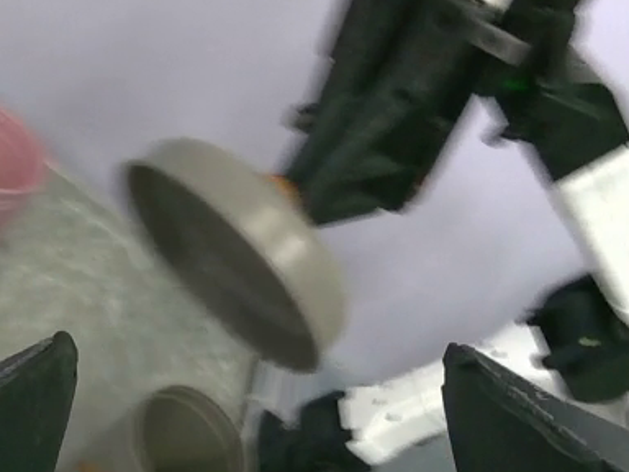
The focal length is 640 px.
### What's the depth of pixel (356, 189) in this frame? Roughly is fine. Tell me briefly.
The camera sees pixel (356, 189) at a depth of 30 cm.

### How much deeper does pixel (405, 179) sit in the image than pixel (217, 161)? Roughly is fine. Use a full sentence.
Seen from the camera, pixel (405, 179) lies further off than pixel (217, 161) by about 9 cm.

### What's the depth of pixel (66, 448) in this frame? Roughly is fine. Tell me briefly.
The scene depth at pixel (66, 448) is 55 cm.

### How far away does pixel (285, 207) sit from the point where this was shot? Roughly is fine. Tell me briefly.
The distance between the lens and pixel (285, 207) is 22 cm.

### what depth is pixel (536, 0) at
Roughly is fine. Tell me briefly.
Pixel (536, 0) appears at a camera distance of 33 cm.

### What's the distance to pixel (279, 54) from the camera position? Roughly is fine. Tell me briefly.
The distance between the lens and pixel (279, 54) is 75 cm.

